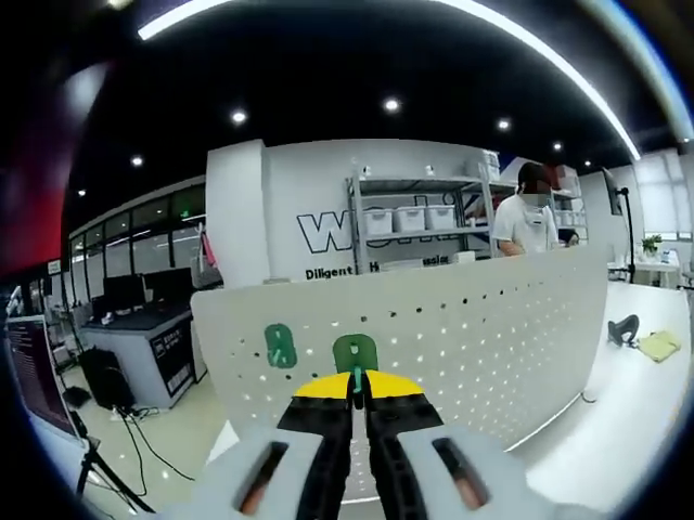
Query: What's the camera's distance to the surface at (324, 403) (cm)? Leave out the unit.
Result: 7.5
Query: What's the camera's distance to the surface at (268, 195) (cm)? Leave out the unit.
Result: 250.9
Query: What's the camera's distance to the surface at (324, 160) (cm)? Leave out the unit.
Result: 258.2
